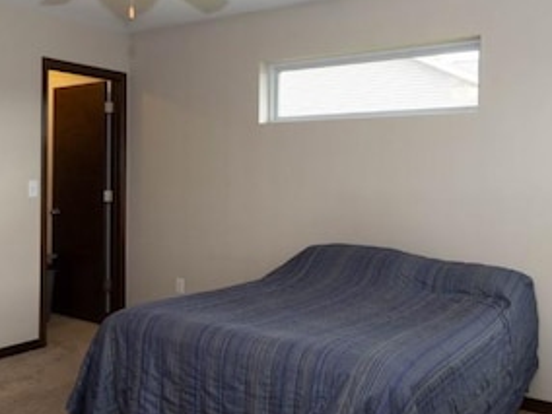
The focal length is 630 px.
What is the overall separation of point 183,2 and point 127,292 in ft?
7.60

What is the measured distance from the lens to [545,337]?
11.4 ft

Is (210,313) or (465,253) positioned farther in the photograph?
(465,253)

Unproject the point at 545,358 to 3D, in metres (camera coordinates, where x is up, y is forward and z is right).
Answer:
(-0.79, 3.47, 1.39)

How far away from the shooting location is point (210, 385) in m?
2.27

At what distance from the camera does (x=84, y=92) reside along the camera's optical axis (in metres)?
5.07

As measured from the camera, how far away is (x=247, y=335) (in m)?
2.30

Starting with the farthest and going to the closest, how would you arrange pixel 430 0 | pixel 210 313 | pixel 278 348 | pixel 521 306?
pixel 430 0, pixel 521 306, pixel 210 313, pixel 278 348

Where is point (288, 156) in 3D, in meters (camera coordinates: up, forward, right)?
(0.34, 4.25, 0.07)

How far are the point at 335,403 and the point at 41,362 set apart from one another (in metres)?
2.71

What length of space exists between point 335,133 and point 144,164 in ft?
5.43

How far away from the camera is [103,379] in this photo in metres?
2.53

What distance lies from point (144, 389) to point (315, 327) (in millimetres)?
710

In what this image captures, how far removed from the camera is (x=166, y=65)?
15.7 ft

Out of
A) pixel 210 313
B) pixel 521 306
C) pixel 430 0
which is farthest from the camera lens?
pixel 430 0

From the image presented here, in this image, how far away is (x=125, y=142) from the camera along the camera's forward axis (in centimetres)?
498

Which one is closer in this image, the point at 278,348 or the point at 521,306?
the point at 278,348

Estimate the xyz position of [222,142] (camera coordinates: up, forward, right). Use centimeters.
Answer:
(47, 453, -40)

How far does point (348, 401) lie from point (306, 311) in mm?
807

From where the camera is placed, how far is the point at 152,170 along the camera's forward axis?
487 centimetres

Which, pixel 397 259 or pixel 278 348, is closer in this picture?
pixel 278 348

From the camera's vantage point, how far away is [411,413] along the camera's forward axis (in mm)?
1958

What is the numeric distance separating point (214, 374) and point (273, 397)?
0.25m
